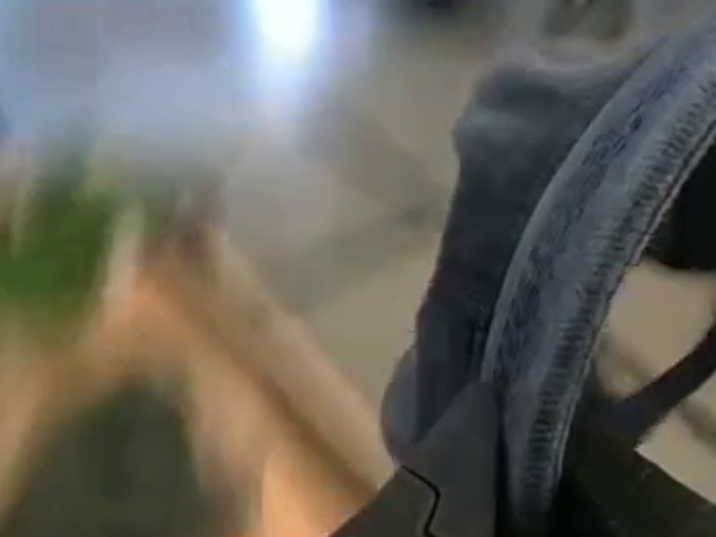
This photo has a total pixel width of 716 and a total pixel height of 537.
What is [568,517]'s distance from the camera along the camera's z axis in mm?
71

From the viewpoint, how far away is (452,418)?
89 mm

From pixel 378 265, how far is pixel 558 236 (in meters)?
1.96

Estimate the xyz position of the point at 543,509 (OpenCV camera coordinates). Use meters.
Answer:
(0.023, 0.029, 0.079)

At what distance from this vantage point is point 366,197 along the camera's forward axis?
7.680ft

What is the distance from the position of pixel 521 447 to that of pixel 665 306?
2195 mm

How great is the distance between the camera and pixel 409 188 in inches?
93.91

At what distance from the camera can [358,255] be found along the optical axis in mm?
2095

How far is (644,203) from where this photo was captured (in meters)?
0.07

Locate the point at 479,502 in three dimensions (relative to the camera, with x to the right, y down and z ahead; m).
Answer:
(0.012, 0.023, 0.065)

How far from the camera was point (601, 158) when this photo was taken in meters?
0.09

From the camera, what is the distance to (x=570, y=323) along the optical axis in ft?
0.26

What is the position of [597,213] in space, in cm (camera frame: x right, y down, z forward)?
(2.9, -0.7, 7.9)

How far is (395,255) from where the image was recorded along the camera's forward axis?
6.883 ft
